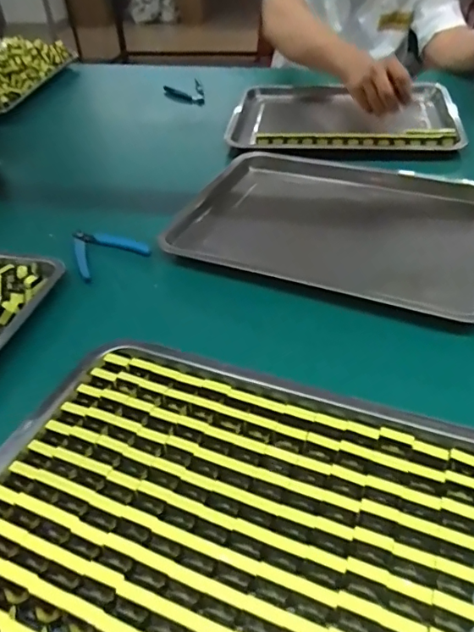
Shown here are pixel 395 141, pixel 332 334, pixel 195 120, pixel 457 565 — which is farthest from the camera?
pixel 195 120

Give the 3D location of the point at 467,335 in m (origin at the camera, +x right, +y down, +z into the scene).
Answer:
(0.231, 0.020, 0.487)

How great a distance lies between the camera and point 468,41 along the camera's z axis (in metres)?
1.107

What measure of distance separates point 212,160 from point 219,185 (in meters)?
0.529

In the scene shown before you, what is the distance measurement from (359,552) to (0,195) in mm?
776

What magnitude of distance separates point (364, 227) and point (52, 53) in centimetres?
107.3

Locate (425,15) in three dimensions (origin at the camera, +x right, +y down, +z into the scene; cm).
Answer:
(45.6, -72.7, 117.7)

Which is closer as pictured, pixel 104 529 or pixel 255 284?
pixel 104 529

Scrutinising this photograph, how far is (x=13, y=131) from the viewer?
1.036m

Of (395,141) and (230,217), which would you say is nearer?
(230,217)

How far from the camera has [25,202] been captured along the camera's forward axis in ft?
2.625

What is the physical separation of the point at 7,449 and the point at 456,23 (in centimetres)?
132.1

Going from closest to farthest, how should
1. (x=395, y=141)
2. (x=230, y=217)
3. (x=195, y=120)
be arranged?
1. (x=230, y=217)
2. (x=395, y=141)
3. (x=195, y=120)

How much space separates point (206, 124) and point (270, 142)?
38.2 centimetres

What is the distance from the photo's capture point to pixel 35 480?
0.350m

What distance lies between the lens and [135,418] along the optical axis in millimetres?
391

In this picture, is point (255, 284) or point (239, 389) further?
point (255, 284)

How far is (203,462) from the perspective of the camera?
1.175 ft

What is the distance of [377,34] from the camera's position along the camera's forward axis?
128.9 cm

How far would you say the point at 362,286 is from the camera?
0.504m

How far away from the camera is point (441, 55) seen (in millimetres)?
1162

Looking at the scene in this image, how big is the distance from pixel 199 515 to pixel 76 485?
0.092m

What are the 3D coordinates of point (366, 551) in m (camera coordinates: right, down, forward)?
(0.081, 0.147, 0.303)
